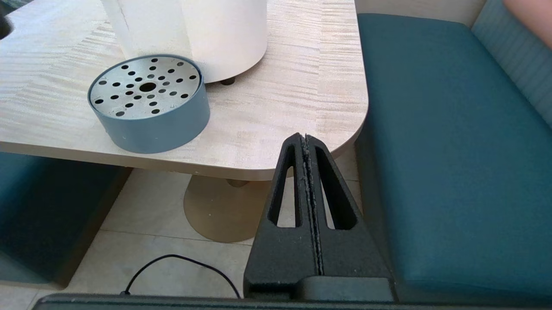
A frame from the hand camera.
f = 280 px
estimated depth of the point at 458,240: 54.5 cm
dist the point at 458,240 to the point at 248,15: 55.9 cm
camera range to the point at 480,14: 114.1 cm
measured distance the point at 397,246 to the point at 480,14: 113.1 cm
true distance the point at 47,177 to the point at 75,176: 9.6 cm
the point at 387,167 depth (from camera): 68.1 cm
